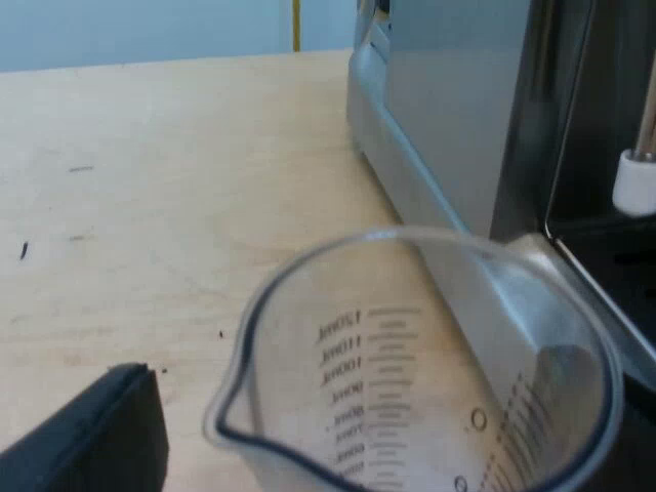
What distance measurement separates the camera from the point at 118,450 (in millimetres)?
96

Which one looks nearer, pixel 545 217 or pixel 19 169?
pixel 545 217

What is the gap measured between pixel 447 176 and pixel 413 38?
0.199ft

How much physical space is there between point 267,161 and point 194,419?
0.572 feet

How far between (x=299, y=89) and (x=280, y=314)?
34.5 centimetres

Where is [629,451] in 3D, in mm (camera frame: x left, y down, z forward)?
(-42, 27, 89)

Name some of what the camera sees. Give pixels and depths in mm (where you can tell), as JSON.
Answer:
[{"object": "measuring glass", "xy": [411, 358]}, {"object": "espresso machine", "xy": [461, 93], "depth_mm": 209}]

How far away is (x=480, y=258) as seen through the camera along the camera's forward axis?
0.11 m

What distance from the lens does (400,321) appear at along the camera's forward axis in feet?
0.39

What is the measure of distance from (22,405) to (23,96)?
263mm

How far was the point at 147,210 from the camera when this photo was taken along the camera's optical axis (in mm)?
312

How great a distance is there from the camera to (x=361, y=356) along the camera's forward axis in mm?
120

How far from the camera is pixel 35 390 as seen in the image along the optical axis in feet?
0.74

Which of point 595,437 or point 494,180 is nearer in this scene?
point 595,437

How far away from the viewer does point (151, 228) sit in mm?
301

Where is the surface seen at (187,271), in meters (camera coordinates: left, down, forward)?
(0.066, 0.004, 0.277)

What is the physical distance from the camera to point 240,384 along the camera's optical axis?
89mm

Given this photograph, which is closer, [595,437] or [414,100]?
[595,437]
